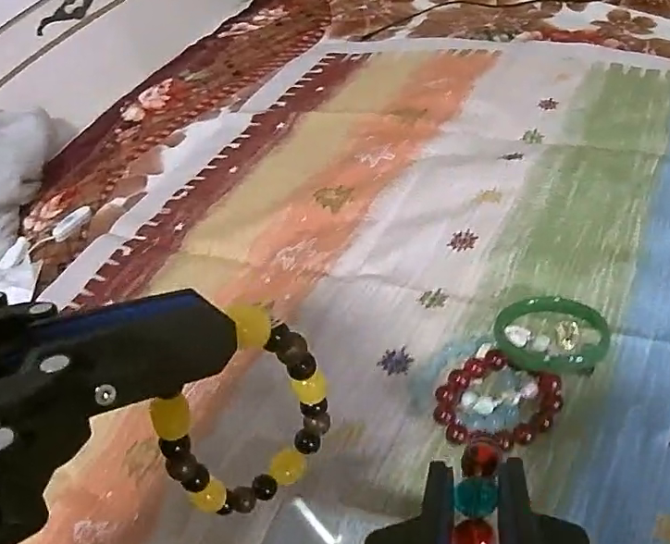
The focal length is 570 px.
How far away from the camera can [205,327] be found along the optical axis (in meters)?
0.141

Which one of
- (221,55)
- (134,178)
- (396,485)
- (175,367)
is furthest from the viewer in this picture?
(221,55)

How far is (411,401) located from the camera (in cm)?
34.0

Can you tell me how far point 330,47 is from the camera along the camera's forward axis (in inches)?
32.22

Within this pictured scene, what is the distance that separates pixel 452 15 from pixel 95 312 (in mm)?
789

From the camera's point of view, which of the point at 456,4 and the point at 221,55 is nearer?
the point at 456,4

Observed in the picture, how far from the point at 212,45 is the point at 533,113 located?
0.644 metres

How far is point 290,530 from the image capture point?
24.4cm

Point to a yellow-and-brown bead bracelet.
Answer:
[241, 415]

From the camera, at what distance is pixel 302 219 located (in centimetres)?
50.8

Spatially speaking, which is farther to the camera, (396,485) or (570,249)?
(570,249)

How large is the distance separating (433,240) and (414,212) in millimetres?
41

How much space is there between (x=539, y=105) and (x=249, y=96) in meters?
0.398

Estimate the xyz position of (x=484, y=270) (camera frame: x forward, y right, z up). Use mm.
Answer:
(401, 107, 2)

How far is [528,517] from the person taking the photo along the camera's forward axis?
89 millimetres

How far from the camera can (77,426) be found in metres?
0.112

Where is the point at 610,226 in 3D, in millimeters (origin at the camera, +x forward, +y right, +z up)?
(396, 206, 39)

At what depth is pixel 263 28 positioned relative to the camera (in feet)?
3.112
